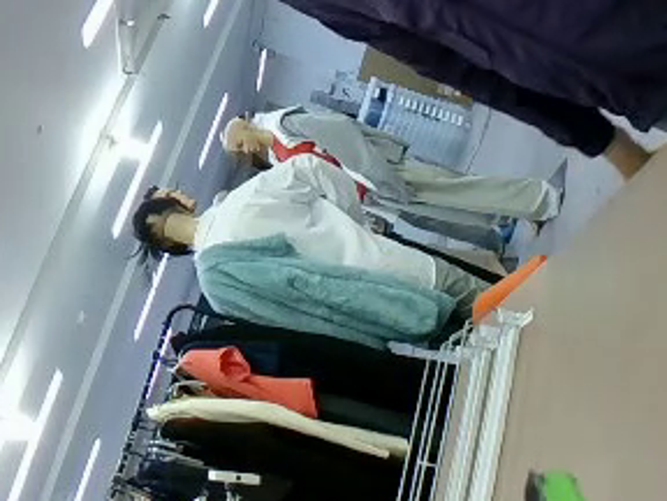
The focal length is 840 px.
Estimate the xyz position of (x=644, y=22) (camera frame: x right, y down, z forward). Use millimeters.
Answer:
(312, -225, 776)

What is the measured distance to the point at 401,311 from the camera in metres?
2.13

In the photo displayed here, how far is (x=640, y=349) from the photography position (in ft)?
2.50

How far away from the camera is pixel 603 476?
0.75 m

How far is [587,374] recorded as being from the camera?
0.87 meters

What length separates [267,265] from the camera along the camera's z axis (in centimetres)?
212.3

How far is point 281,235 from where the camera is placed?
2.16 meters

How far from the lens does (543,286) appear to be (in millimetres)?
1129

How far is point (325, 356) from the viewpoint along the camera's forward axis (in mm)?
2177

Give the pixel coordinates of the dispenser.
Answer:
[459,458]

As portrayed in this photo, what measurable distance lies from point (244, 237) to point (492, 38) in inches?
54.48

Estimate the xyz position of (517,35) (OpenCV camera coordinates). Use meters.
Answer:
(0.188, -0.217, 0.821)

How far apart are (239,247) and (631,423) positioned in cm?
151.8
